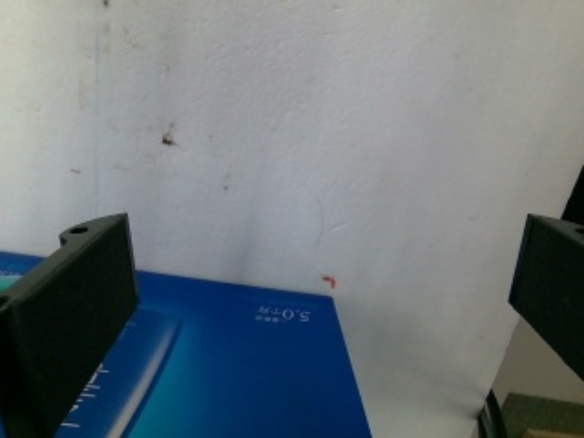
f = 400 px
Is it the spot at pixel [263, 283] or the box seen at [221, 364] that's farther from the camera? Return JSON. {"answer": "spot at pixel [263, 283]"}
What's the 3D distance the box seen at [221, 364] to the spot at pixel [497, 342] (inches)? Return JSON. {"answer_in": 8.5}
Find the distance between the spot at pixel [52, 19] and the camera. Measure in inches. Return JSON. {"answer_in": 8.0}
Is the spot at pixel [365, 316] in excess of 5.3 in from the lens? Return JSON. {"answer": true}
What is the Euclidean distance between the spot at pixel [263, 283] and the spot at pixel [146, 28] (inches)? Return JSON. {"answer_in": 6.5}
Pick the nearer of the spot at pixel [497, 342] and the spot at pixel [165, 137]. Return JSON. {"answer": "spot at pixel [165, 137]"}
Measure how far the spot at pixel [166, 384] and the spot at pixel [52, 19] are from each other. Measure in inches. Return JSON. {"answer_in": 7.5}
